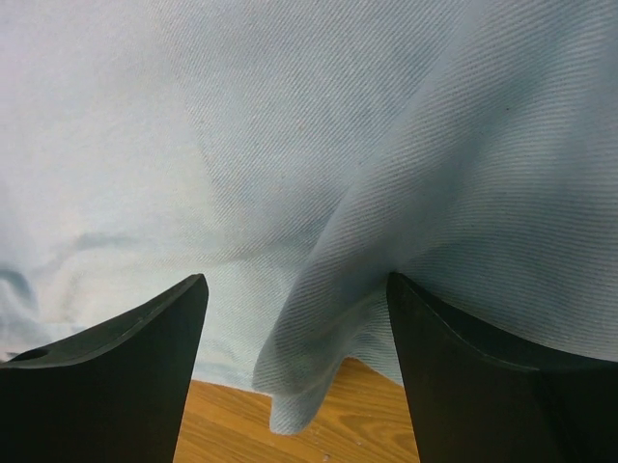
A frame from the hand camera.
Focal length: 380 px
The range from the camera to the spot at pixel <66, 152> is 23 centimeters.
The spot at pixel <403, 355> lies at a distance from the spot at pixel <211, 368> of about 14 centimeters.
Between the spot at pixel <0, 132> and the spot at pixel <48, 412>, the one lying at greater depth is the spot at pixel <0, 132>.
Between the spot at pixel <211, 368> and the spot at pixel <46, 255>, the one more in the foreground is the spot at pixel <211, 368>.
